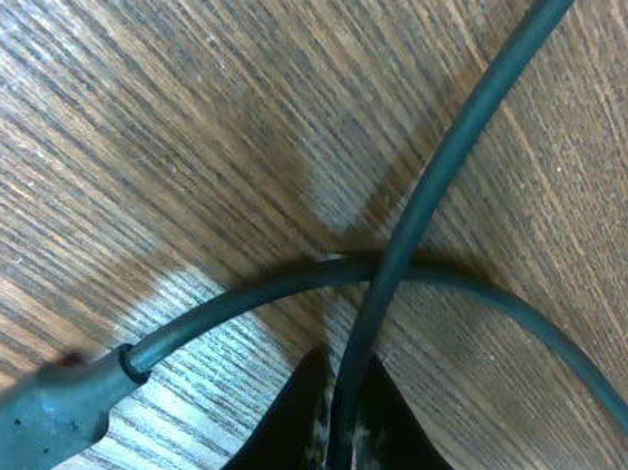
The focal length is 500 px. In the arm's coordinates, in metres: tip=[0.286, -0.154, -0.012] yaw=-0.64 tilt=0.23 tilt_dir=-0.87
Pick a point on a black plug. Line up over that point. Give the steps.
Black plug: pixel (40, 423)
Going straight down, the gripper lands at: (339, 380)
Offset right in the picture ≈ -0.051 m
Offset up in the picture ≈ 0.005 m, after correcting for the viewing angle (in raw pixels, the point is below the landing spot)
Picture right, in the arm's axes = (cos(yaw), sin(yaw)) = (cos(-0.64), sin(-0.64)) = (0.802, -0.597)
Picture up, in the arm's axes = (-sin(yaw), cos(yaw)) = (0.597, 0.802)
Move = offset right * picture right + offset up * picture up = -0.051 * (0.802, -0.597) + 0.005 * (0.597, 0.802) = (-0.038, 0.034) m
Target = tip + move = (0.286, -0.154) + (-0.038, 0.034) = (0.248, -0.120) m
Distance to move = sqrt((-0.038)^2 + 0.034^2) = 0.051 m
Lined up to begin with (within 0.02 m)? 0.051 >= 0.02, so no
